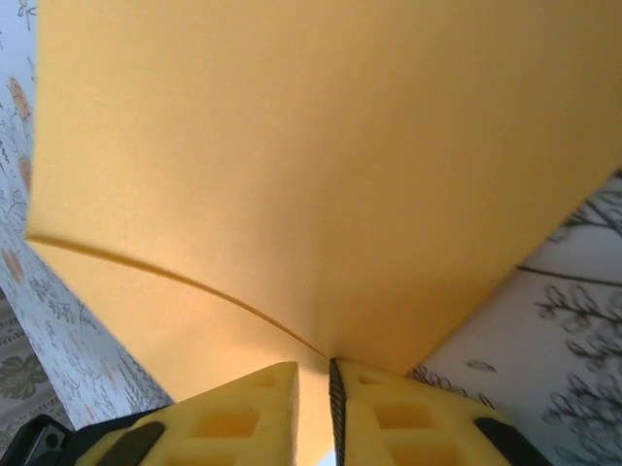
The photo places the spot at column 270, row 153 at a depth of eight centimetres.
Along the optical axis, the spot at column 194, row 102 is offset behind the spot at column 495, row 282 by three centimetres.
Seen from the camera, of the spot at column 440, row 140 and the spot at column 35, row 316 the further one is the spot at column 35, row 316.
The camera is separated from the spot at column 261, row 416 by seven centimetres.
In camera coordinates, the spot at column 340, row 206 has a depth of seven centimetres.
